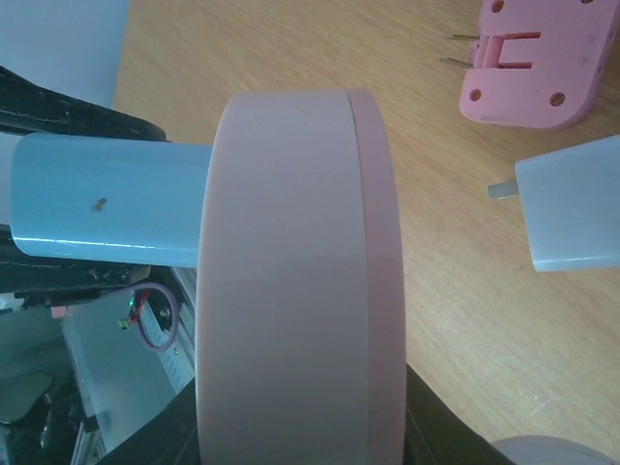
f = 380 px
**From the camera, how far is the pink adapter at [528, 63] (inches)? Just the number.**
6.6

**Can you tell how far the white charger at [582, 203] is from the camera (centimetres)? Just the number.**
14.6

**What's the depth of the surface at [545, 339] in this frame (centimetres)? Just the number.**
18.4

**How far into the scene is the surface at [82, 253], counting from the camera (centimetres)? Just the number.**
7.8

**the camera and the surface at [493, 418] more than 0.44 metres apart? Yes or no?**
No

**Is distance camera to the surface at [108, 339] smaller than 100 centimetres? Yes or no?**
Yes

